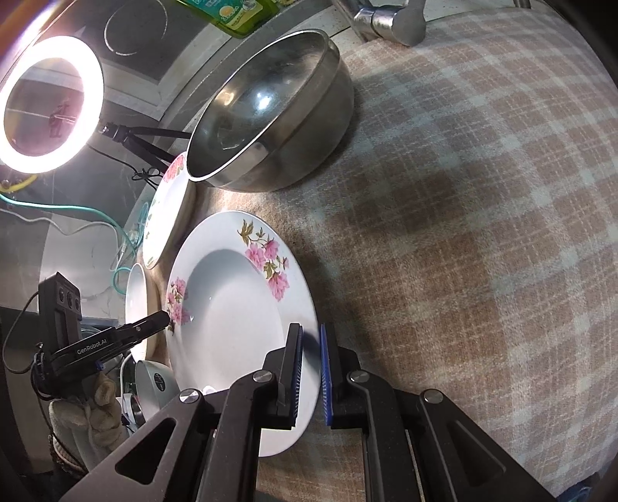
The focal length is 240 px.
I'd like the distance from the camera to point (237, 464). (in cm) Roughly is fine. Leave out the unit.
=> 4
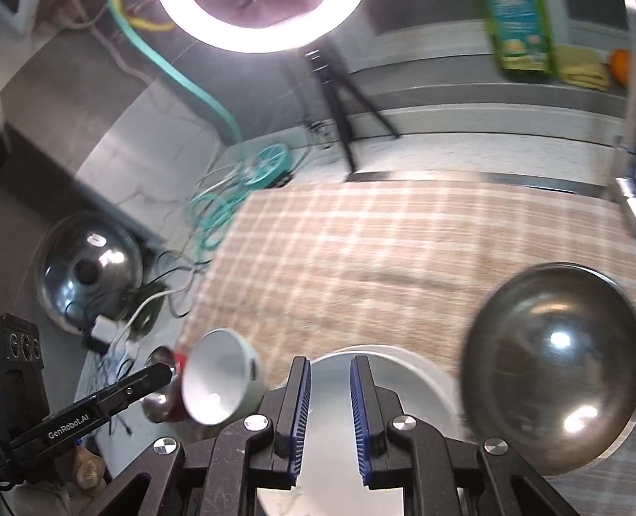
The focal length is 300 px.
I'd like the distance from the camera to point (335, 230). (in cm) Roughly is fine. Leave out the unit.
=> 39
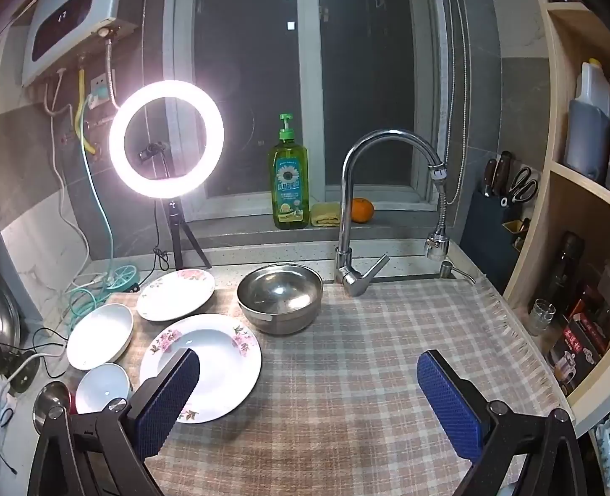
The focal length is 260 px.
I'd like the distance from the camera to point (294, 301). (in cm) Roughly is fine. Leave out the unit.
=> 45
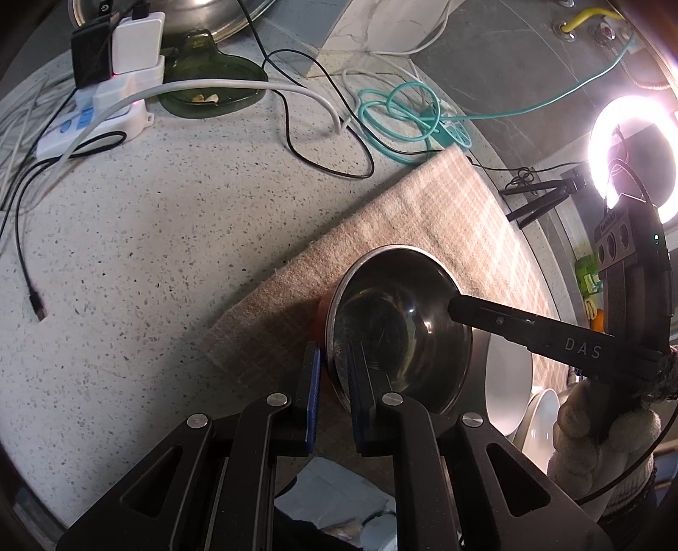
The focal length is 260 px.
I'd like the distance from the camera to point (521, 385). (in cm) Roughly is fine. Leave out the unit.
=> 20
